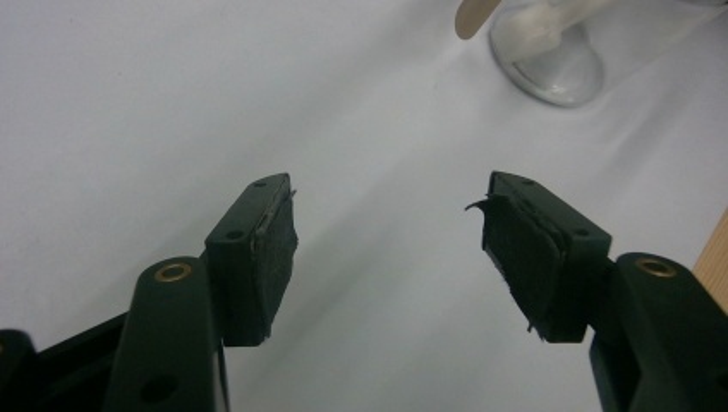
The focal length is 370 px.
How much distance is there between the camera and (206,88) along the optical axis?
0.169m

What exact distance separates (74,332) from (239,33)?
144 millimetres

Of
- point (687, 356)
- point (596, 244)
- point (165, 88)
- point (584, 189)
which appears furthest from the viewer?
point (584, 189)

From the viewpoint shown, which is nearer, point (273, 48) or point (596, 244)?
point (596, 244)

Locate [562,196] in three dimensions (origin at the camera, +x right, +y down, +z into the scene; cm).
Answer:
(10.4, -0.5, 19.4)

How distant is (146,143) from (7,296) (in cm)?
7.2

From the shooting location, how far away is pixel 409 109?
0.621 feet

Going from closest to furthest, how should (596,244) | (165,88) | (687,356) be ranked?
(687,356) → (596,244) → (165,88)

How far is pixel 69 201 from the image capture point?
0.143 meters

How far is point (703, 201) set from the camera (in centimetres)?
21.4

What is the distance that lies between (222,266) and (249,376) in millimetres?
85

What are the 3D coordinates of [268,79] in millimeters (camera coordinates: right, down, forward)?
(-45, -60, 177)

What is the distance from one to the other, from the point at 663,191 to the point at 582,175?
5.3 cm

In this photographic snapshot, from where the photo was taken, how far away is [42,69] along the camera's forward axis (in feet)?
0.510

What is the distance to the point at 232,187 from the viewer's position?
0.521 feet

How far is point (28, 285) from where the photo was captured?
0.436 ft

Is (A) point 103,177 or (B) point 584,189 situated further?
(B) point 584,189

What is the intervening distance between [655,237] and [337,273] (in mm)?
173

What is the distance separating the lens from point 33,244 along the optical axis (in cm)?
13.7

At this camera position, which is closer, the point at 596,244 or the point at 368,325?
the point at 596,244

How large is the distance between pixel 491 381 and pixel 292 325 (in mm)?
88

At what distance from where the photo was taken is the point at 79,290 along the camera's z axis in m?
0.136

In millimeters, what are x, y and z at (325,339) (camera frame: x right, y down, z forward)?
(-16, 53, 149)
